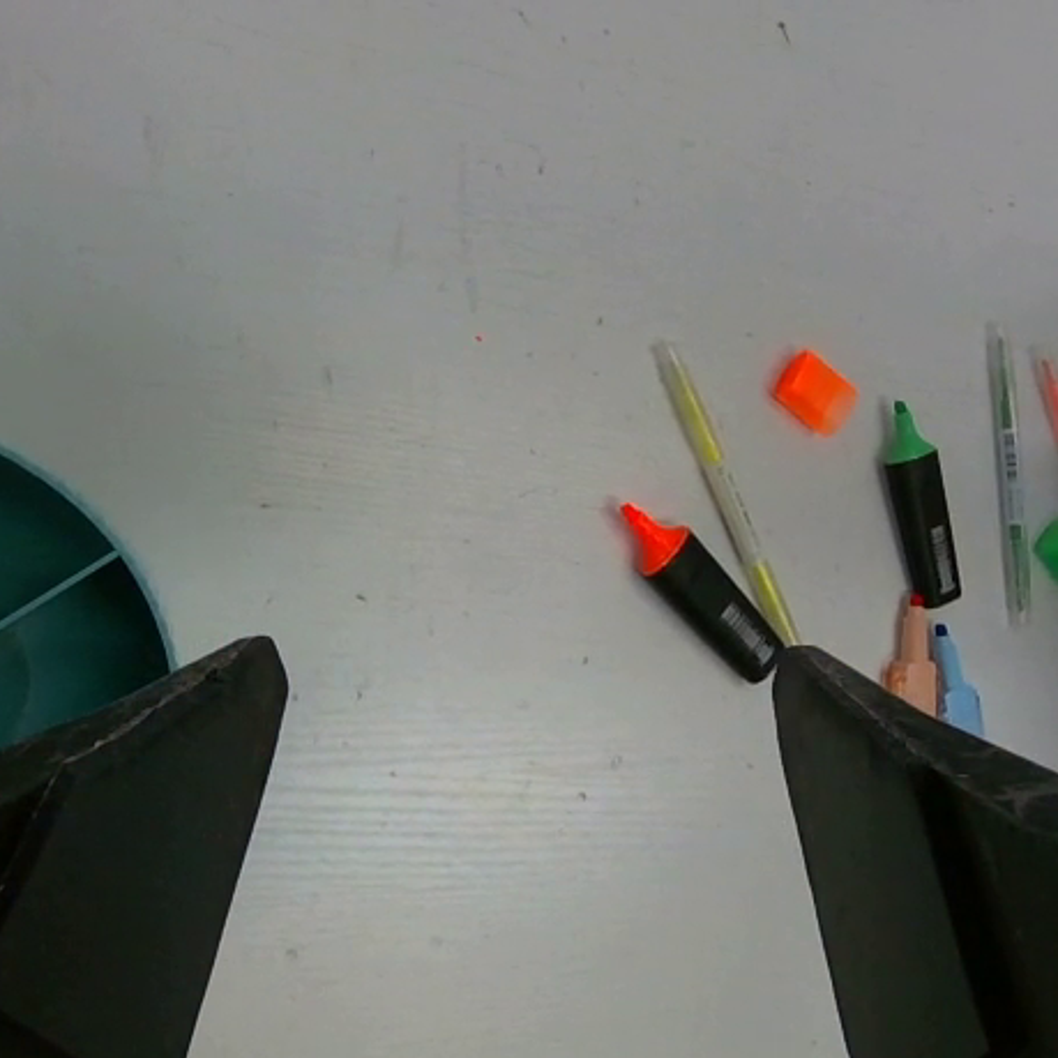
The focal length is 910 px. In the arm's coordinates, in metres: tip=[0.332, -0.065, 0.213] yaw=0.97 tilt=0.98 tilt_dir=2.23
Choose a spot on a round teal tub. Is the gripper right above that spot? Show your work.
Round teal tub: pixel (54, 639)
Going straight down, the gripper lands at: (320, 622)
Offset right in the image ~ -0.081 m
Offset up in the image ~ -0.002 m
Image right, in the arm's axes = (cos(yaw), sin(yaw)) = (cos(0.97), sin(0.97)) = (0.565, 0.825)
Image up, in the arm's axes = (-sin(yaw), cos(yaw)) = (-0.825, 0.565)
Move = offset right * image right + offset up * image up = -0.081 * (0.565, 0.825) + (-0.002) * (-0.825, 0.565) = (-0.044, -0.068) m
New position = tip + move = (0.332, -0.065) + (-0.044, -0.068) = (0.288, -0.133) m
Distance to move = sqrt((-0.044)**2 + (-0.068)**2) = 0.081 m
Lined up (within 0.02 m)? 0.081 >= 0.02, so no
